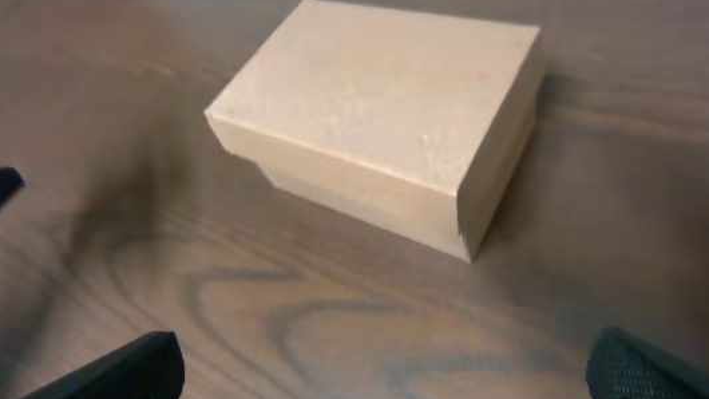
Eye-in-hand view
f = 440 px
Point <224, 307> — depth? In millimeters, please. Digits only.
356
More than 490 mm between the camera and point <325, 328>? Yes or no?
No
Is point <256, 279> farther from the camera than point <693, 261>? Yes or no?
Yes
Depth to point <633, 259>, please. In millimeters, please. Digits only.
276
At what distance from the camera does point <418, 248> appear? In millimeters, please. Digits only.
329
